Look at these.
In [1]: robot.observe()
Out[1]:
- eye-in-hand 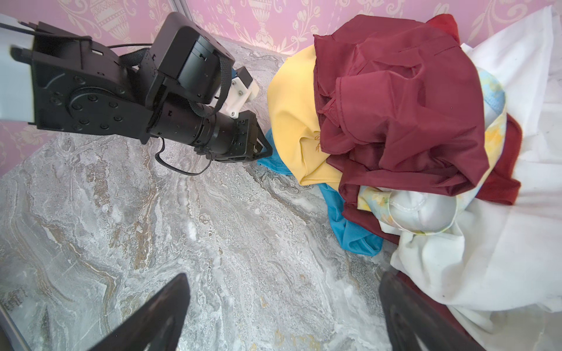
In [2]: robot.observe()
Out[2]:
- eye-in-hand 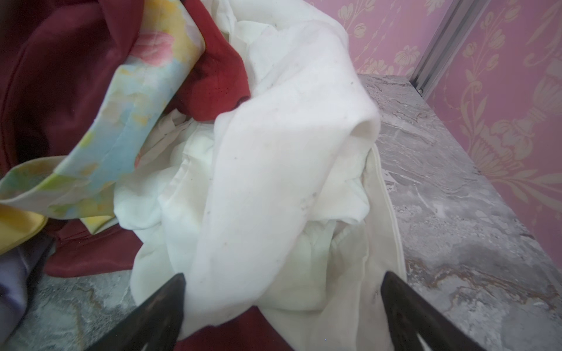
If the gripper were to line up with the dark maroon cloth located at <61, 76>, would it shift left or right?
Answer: left
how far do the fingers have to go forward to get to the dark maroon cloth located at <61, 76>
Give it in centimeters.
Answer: 5.7
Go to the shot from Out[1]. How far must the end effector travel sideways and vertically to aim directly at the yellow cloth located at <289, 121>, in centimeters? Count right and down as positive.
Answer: 1.5, -1.3
